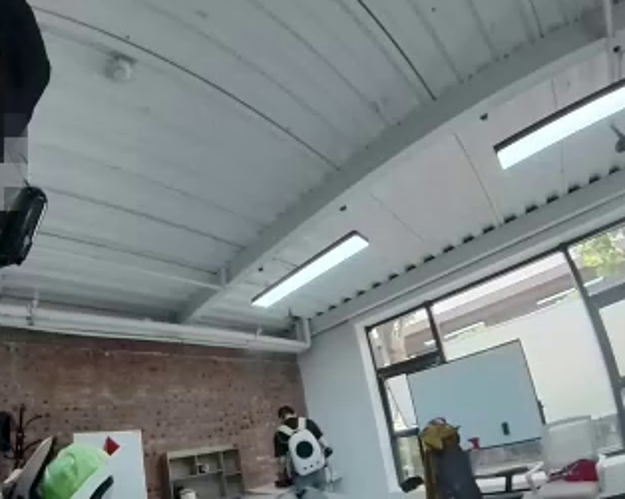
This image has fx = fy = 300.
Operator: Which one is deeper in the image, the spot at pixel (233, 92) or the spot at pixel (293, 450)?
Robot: The spot at pixel (293, 450)
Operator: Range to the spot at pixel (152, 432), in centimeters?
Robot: About 230 cm
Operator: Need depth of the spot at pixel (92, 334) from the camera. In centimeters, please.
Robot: About 229 cm
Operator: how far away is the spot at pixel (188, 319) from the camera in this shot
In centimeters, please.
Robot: About 303 cm
